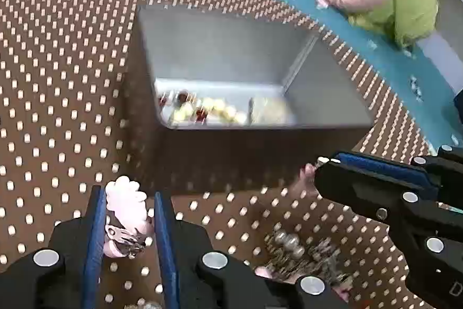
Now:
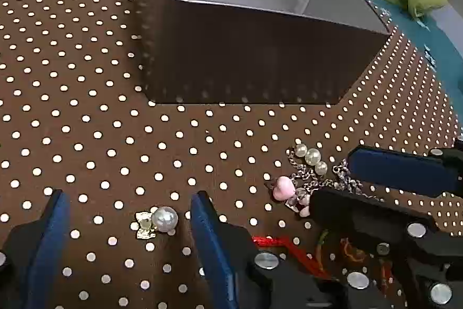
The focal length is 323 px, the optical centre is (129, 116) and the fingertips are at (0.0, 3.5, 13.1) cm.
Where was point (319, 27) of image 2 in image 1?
[305, 133]
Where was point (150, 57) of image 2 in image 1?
[138, 148]
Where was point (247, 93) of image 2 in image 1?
[231, 180]
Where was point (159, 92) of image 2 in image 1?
[146, 185]
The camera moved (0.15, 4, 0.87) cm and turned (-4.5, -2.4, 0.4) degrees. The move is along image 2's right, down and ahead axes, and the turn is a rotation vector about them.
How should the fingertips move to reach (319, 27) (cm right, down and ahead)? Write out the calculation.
Match in image 1: (305, 133)
Lens distortion: too large to triangulate
Depth ≈ 13.6 cm
Right of the camera ≈ 9.5 cm
Down from the camera ≈ -4.4 cm
Offset = (right, down, depth) - fingertips = (9.5, -4.4, 13.6) - (0.0, 3.5, 13.1) = (9.5, -7.9, 0.5) cm
Is that point where the fingertips would close? no
